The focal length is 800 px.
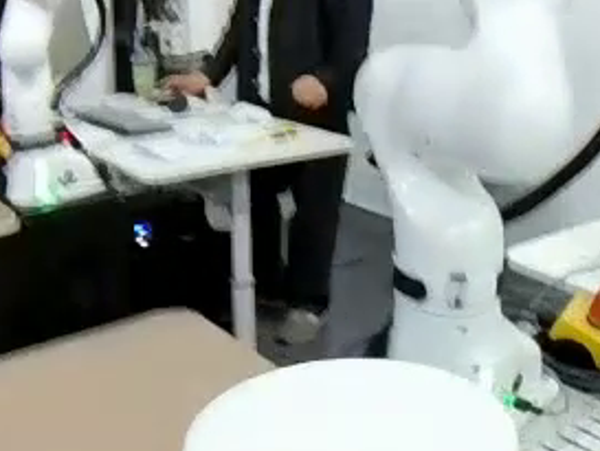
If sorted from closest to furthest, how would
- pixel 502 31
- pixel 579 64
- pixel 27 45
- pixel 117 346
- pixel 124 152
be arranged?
1. pixel 502 31
2. pixel 117 346
3. pixel 27 45
4. pixel 124 152
5. pixel 579 64

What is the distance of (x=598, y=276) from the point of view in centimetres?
109.0

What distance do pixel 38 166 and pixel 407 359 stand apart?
1.128 m

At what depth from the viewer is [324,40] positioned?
7.741 ft

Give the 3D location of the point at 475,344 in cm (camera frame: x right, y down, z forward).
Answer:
(17.3, 11.7, 76.7)

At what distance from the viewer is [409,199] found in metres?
0.764

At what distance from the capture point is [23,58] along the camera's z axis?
1.606m

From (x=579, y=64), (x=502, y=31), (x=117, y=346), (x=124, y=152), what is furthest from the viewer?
(x=579, y=64)

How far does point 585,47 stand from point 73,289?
2.070 meters

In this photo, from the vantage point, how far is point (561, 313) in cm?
102.3

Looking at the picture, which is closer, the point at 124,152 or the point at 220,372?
the point at 220,372

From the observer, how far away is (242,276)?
2026 mm

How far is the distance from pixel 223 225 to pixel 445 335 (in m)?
2.007

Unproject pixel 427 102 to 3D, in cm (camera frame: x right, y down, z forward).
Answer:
(11.4, -11.2, 70.9)

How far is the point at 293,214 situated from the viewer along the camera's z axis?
8.529ft

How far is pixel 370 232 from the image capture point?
377.6cm

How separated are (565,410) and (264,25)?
177.7 cm

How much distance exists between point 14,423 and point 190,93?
218.6 centimetres

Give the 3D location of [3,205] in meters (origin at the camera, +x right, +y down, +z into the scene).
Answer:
(-0.632, -0.049, 1.616)

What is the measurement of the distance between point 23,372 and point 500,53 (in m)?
0.516

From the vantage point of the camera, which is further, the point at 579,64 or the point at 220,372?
the point at 579,64

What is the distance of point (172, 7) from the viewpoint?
4.975 m

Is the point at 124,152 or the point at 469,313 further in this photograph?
the point at 124,152
